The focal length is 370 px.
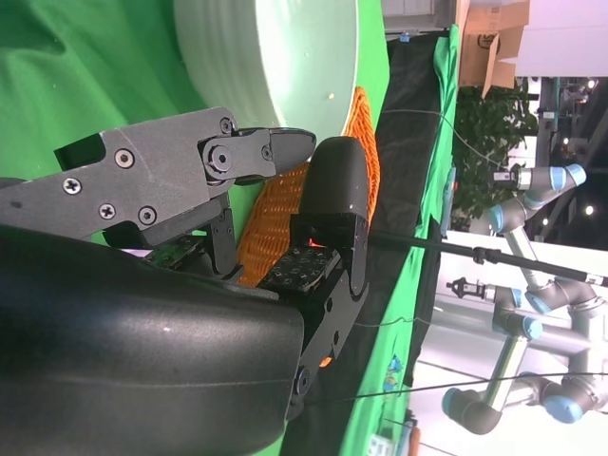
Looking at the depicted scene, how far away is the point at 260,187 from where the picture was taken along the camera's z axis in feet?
1.31

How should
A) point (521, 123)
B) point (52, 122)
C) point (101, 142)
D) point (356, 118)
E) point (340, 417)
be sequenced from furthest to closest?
1. point (521, 123)
2. point (340, 417)
3. point (356, 118)
4. point (52, 122)
5. point (101, 142)

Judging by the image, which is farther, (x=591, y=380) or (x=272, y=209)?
(x=591, y=380)

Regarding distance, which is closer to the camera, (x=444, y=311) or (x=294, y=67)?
(x=294, y=67)

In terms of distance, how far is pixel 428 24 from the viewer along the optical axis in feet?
6.77

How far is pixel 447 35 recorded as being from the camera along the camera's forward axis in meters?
1.24

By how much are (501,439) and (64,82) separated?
2.10 metres

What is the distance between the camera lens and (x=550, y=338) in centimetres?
151.1

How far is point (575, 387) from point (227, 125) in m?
1.77

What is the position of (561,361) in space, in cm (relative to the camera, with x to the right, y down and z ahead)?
(106.6, 56.5, 153.5)

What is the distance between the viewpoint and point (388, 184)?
1038mm

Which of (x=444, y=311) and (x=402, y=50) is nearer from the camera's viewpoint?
(x=402, y=50)

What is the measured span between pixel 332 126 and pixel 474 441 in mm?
1913

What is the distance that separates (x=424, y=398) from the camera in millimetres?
1830

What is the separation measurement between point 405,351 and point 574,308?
0.96 meters

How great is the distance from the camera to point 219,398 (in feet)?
0.27

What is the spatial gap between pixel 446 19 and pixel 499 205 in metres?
1.15

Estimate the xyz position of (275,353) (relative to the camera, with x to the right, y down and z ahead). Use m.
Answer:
(-0.008, 0.033, 0.095)

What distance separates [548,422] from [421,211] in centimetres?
134.9

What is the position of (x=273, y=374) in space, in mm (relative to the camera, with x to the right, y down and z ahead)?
(-9, 38, 94)

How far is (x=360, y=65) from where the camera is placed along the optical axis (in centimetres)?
64.1

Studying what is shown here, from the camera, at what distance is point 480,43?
2096 mm

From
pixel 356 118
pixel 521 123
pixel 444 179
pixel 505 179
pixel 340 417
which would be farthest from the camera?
pixel 521 123
